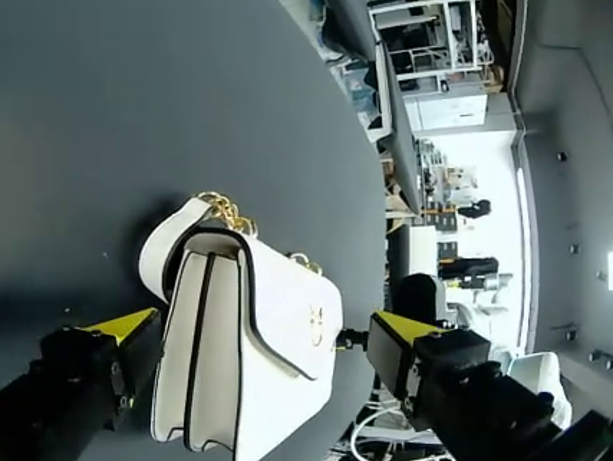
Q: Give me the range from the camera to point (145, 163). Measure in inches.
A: 6.4 in
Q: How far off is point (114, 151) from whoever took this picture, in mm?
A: 140 mm
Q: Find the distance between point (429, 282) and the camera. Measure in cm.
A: 37.3 cm
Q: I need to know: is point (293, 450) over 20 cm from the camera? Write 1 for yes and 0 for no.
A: 1
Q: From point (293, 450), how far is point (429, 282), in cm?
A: 29.0 cm
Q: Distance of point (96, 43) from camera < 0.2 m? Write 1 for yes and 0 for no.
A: 1
